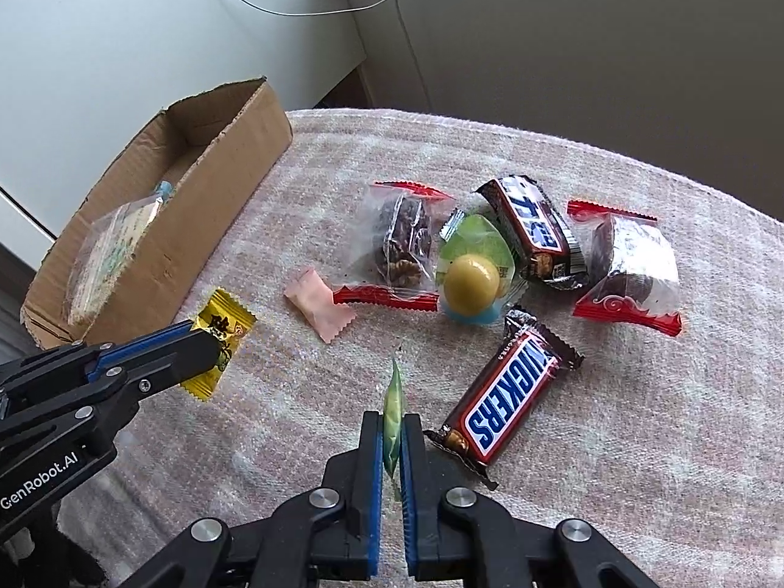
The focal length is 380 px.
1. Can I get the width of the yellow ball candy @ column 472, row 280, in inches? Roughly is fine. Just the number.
1
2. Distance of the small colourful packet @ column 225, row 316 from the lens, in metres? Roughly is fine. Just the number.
0.16
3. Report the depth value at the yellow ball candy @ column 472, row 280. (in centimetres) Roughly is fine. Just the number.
16
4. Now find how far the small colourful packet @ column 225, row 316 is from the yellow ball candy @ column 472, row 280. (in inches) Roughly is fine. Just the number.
4
